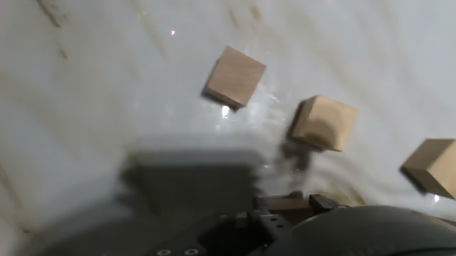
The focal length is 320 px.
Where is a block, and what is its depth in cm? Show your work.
Position in the image: (326, 117)
Edges: (299, 113), (350, 132)
Size in pixels = sqrt((350 - 299)**2 + (132 - 113)**2) = 54 px
Actual size ~ 3.6 cm
Depth = focal length * actual size / size in pixels = 320 * 3.6 / 54 = 21.3 cm
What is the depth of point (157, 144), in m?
0.23
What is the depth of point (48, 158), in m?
0.22
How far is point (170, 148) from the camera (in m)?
0.23
